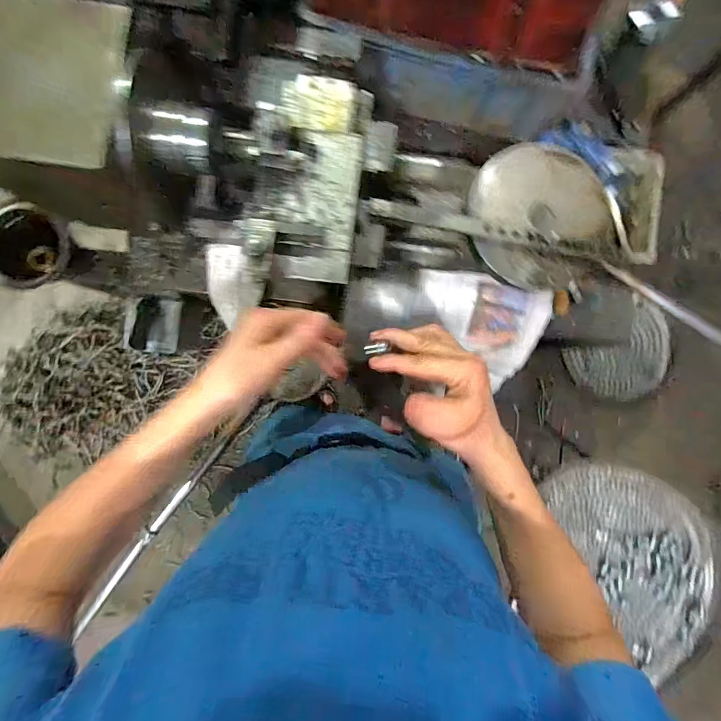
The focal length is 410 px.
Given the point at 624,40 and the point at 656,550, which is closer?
the point at 624,40

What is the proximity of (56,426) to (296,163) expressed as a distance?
4.370ft

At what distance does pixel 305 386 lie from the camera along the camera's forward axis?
494 millimetres

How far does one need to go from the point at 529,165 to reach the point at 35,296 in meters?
1.395

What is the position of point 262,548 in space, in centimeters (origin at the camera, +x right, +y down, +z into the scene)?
(-6.7, 12.9, 28.6)

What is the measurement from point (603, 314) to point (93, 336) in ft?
5.303

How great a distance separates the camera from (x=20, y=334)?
127.3cm

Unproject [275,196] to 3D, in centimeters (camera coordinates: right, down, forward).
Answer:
(-9.8, -19.1, 47.1)

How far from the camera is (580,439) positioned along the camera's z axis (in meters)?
1.288

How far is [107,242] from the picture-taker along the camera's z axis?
0.685 meters

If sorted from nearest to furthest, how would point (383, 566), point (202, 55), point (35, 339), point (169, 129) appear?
point (383, 566), point (169, 129), point (202, 55), point (35, 339)

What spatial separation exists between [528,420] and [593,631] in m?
1.111

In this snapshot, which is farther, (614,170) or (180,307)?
(180,307)

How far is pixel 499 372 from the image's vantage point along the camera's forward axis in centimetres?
74.8

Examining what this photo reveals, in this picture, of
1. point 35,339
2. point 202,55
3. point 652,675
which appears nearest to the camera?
point 202,55

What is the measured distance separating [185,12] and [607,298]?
4.378 ft

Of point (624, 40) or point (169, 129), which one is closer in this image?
point (169, 129)

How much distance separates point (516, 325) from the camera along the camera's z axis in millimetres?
648

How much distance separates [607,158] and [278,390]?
0.607 m

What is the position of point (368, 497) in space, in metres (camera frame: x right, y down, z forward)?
(0.008, 0.112, 0.339)

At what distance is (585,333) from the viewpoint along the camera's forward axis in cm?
134.3

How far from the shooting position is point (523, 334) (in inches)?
26.01

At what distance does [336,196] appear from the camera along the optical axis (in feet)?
1.539
